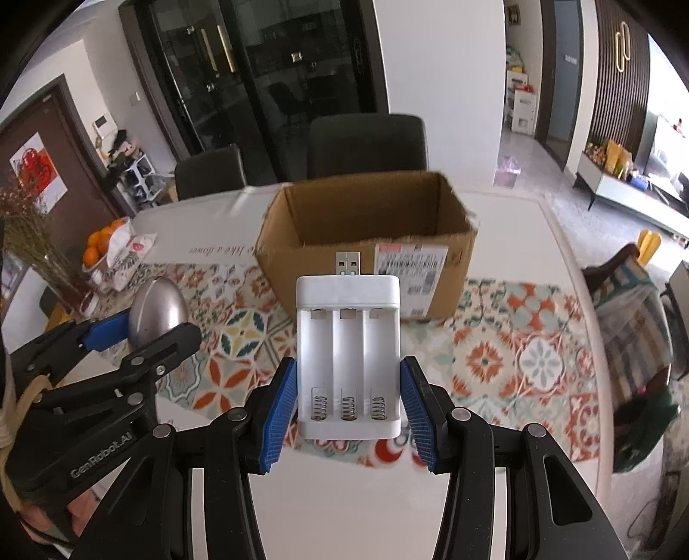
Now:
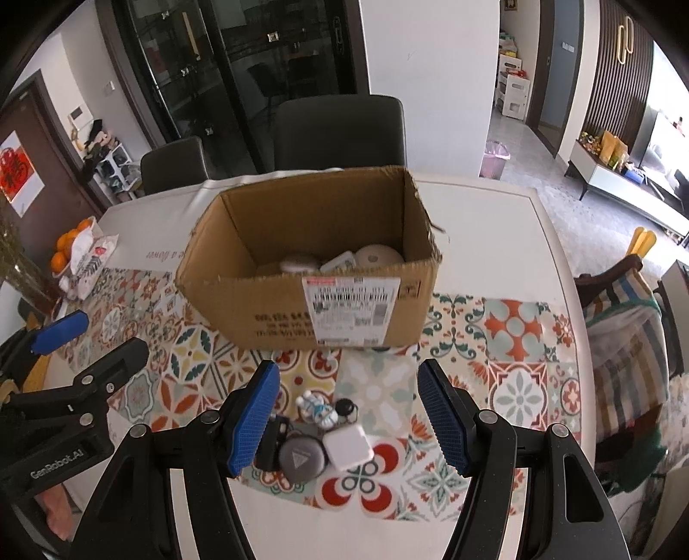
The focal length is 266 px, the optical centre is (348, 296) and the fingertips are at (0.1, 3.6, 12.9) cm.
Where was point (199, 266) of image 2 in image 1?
[276, 241]
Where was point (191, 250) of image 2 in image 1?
[266, 229]
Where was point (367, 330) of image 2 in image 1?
[416, 299]
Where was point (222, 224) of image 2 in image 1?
[285, 214]
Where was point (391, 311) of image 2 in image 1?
[437, 279]
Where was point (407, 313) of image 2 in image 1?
[449, 283]
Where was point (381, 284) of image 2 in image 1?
[434, 252]
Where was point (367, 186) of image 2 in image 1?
[409, 185]
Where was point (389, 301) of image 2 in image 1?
[437, 268]
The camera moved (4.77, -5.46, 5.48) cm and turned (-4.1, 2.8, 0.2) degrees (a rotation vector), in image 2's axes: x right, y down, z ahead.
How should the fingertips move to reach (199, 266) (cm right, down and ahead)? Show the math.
Match in image 1: (276, 241)
Lens distortion: too large to triangulate
Depth ≈ 25.1 cm
Right of the camera ≈ -16.0 cm
Down from the camera ≈ -3.2 cm
From the fingertips = (right, down, depth) − fingertips = (-16.0, -3.2, 25.1) − (0.1, 3.6, 12.9) = (-16.1, -6.8, 12.2) cm
Would closing now pinch that exact spot? no
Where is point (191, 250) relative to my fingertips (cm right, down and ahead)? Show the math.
Match in image 1: (266, 229)
Lens distortion: too large to triangulate
Depth ≈ 23.8 cm
Right of the camera ≈ -16.2 cm
Down from the camera ≈ -4.8 cm
From the fingertips = (right, down, depth) − fingertips = (-16.2, -4.8, 23.8) − (0.1, 3.6, 12.9) = (-16.3, -8.4, 10.9) cm
Would closing now pinch that exact spot? no
